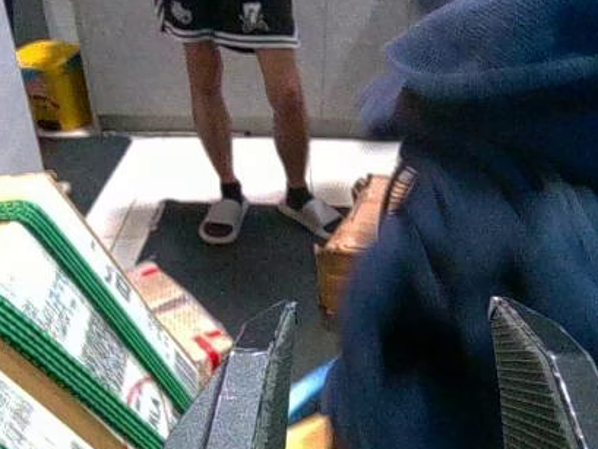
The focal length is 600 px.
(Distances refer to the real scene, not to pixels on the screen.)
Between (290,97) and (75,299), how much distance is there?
1.085m

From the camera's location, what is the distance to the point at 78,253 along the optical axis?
29.1 cm

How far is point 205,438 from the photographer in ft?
0.243

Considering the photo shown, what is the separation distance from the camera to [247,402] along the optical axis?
0.254 ft

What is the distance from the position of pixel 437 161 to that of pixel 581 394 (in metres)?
0.134

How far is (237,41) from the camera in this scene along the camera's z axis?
1.277 metres

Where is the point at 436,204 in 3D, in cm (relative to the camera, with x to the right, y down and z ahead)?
(4.6, -0.7, 20.1)

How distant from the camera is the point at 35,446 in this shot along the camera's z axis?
21.2 centimetres

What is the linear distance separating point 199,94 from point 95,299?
3.744ft

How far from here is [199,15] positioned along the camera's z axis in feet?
4.120

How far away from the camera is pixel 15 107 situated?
1.000m

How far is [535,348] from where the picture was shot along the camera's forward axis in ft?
0.290

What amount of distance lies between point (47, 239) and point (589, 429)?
0.251 meters

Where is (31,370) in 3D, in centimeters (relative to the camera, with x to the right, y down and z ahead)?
(-10.2, 5.6, 22.9)

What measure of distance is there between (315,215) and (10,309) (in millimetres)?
1237

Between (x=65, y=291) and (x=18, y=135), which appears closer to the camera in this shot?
(x=65, y=291)

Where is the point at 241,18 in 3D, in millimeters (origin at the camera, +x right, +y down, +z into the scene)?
(-116, -422, 1250)

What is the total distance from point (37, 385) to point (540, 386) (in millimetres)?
200

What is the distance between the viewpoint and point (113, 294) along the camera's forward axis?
0.307 m
